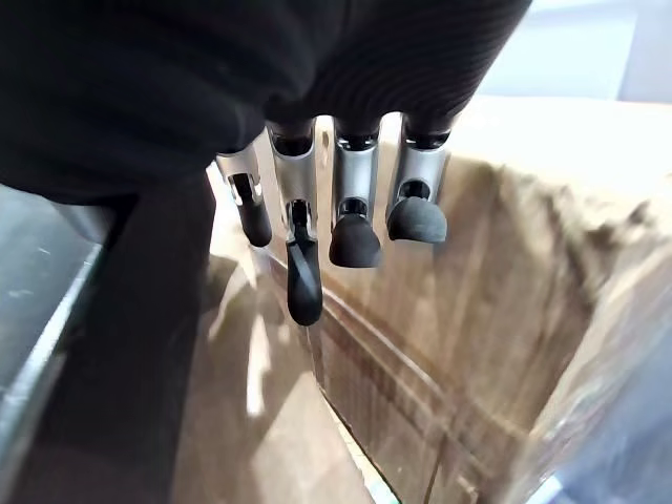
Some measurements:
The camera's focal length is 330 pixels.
Point (417, 309) is how far from the camera? -> Roughly 15.6 cm
Give me the depth of point (288, 134). -> Roughly 9.9 cm
Give the depth of point (365, 211) relative to the camera. -> Roughly 11.7 cm
the depth at point (524, 281)? -> Roughly 10.4 cm
Which has the lower depth value, point (494, 267) or point (336, 23)? -> Point (336, 23)
depth from camera for point (513, 413) -> Roughly 12.8 cm
Can you estimate how far point (494, 267) is from point (524, 281)? -> Roughly 1.1 cm
What is the direct line distance between point (288, 134) and point (365, 211)? -> Roughly 3.7 cm
